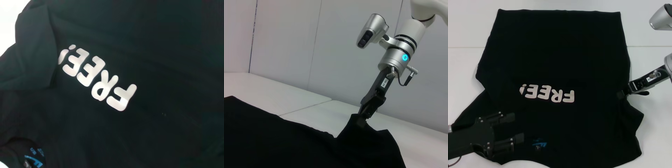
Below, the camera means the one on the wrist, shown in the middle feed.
- how far the shirt at (276, 136) from the pale wall at (311, 42)
I need it in centimetres.
- ~62.1 cm
- Let me know the depth of the shirt at (276, 136). I need it in centimetres.
- ~49.9 cm
- Is the surface at (271, 80) nearer the camera than the surface at (368, 89), or is it the reverse?
- the surface at (368, 89)
- Estimate the distance that separates the surface at (311, 37) and the surface at (382, 55). I need it in centimetres.
- ~35.6 cm
- Please report the distance between the lens and the pale wall at (311, 42). I need it in centimetres.
- ~102.8 cm
- Give me the range from the camera to the surface at (305, 107). I need it in centimetres.
- ~76.9 cm
- If I'm looking through this camera, how far away is the surface at (382, 55) (centimetres)?
- ~89.0 cm
- Which is more close to camera, the surface at (254, 138) or the surface at (311, 37)?
- the surface at (254, 138)
